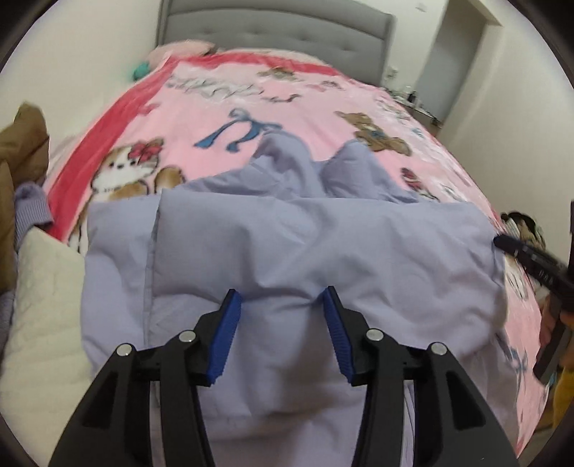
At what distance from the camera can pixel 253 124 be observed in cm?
39.2

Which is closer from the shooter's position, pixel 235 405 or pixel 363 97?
pixel 235 405

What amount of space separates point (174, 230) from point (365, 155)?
0.265 meters

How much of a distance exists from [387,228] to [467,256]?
91mm

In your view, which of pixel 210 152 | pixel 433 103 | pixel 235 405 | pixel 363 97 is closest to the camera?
pixel 235 405

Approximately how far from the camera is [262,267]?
0.121 metres

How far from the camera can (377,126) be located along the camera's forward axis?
0.531 metres

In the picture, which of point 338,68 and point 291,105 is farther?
point 338,68

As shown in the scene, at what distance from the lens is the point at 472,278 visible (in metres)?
0.140

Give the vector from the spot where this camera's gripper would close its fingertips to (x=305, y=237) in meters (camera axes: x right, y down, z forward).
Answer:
(0.013, -0.037, 0.005)

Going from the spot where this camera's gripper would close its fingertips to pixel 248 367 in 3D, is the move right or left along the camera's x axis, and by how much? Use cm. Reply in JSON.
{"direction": "left", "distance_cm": 2.1}

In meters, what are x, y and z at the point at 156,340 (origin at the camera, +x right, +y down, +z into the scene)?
(-0.079, 0.060, 0.110)

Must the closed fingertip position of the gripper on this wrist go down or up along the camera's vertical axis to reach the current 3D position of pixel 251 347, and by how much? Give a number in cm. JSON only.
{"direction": "down", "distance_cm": 2.5}

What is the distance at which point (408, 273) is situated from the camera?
0.137m

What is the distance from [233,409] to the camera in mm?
104

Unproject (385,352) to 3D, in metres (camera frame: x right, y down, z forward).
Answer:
(0.035, 0.038, 0.063)

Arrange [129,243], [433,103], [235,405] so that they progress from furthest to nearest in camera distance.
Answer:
[433,103] → [129,243] → [235,405]

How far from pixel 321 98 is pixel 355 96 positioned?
0.210 metres

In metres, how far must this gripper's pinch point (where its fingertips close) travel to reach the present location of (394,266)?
0.078

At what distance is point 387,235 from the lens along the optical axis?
0.473ft

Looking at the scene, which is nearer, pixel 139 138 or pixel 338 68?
pixel 139 138

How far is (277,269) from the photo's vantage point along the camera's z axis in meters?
0.122

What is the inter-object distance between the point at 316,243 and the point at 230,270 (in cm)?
5.3

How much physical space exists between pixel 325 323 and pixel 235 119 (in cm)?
42.3

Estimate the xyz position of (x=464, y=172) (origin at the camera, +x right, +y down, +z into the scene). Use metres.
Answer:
(0.658, -0.253, 0.577)

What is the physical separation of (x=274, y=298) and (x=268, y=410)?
0.072m

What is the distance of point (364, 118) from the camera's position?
0.547m
